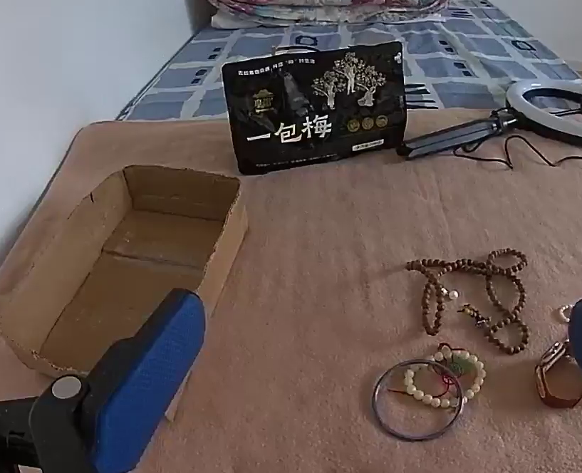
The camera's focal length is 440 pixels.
Q: Please tell me the depth of point (311, 130) as seen from the camera. Reply in plain English.
A: The camera's distance to point (311, 130) comes out to 560 mm.
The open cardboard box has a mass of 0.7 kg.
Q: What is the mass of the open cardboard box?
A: The mass of the open cardboard box is 0.7 kg.
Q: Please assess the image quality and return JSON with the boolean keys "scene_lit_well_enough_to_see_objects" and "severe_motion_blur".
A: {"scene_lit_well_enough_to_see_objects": true, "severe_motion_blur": false}
Q: does the black snack bag seen at (317, 105) sit further than 1000 mm away from the lens
A: no
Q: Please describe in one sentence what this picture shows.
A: The picture shows a bed covered with a pinkish-brown blanket, on which lie an open cardboard box, a black package, a ring-shaped lamp, beaded strands and a bangle, with blue gripper fingers at the edges.
Q: quick check: point (237, 428) or point (558, 228) closer to cam? Reply in plain English.
A: Of point (237, 428) and point (558, 228), the camera is closer to point (237, 428).
Q: How far is the red-strap watch seen at (560, 379) from where the picture was taken? Reply in plain English.
A: From where the picture was taken, the red-strap watch seen at (560, 379) is about 307 mm away.
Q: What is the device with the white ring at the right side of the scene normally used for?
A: It appears to be a ring light, which is normally used to provide even illumination for photography or video.
